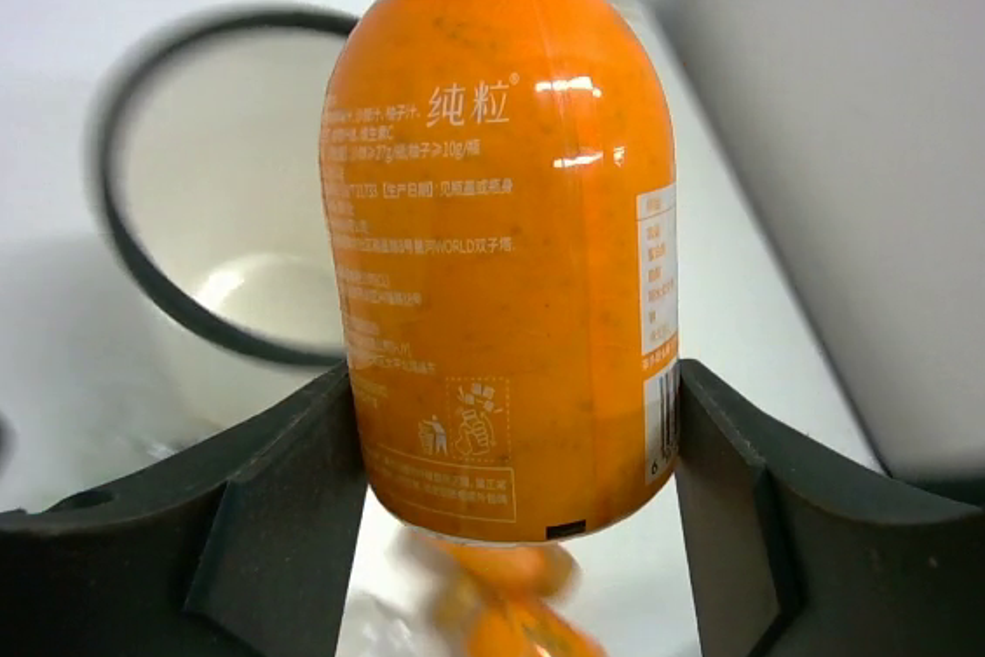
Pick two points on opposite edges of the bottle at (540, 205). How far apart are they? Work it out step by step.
Physical span ≈ 5.7 cm
Edges: (327, 209), (674, 203)
Apparent span = √((674 − 327)² + (209 − 203)²) = 347 px
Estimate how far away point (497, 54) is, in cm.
9.5
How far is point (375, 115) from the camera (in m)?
0.098
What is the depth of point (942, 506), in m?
0.070
